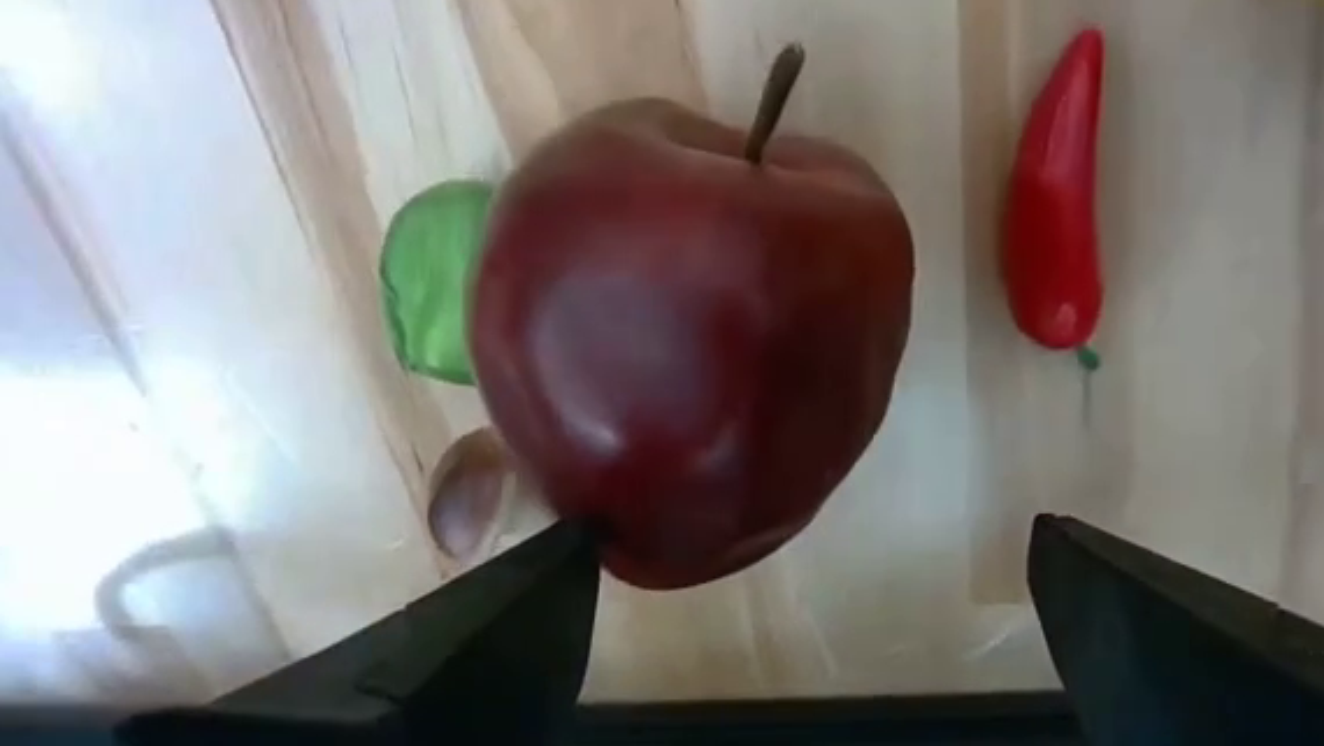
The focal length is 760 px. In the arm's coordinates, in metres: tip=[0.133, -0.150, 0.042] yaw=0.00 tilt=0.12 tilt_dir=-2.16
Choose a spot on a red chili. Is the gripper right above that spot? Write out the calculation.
Red chili: at (1055, 198)
Where the gripper would land: (816, 393)
Gap right in the picture ≈ 0.039 m
Gap up in the picture ≈ 0.042 m
Picture right, in the arm's axes = (cos(yaw), sin(yaw)) = (cos(0.00), sin(0.00)) = (1.000, 0.000)
Picture up, in the arm's axes = (-sin(yaw), cos(yaw)) = (0.000, 1.000)
Move = gap right × picture right + gap up × picture up = 0.039 × (1.000, 0.000) + 0.042 × (0.000, 1.000) = (0.039, 0.042) m
Goal = tip + move = (0.133, -0.150) + (0.039, 0.042) = (0.172, -0.108) m
Distance to move = √(0.039² + 0.042²) = 0.057 m
Lined up (within 0.02 m)? 0.057 ≥ 0.02, so no
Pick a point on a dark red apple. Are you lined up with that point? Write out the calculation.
Dark red apple: at (686, 338)
Where the gripper would land: (816, 393)
Gap right in the picture ≈ -0.017 m
Gap up in the picture ≈ 0.033 m
Picture right, in the arm's axes = (cos(yaw), sin(yaw)) = (cos(0.00), sin(0.00)) = (1.000, 0.000)
Picture up, in the arm's axes = (-sin(yaw), cos(yaw)) = (0.000, 1.000)
Move = gap right × picture right + gap up × picture up = -0.017 × (1.000, 0.000) + 0.033 × (0.000, 1.000) = (-0.017, 0.033) m
Goal = tip + move = (0.133, -0.150) + (-0.017, 0.033) = (0.116, -0.117) m
Distance to move = √((-0.017)² + 0.033²) = 0.037 m
Lined up (within 0.02 m)? 0.037 ≥ 0.02, so no
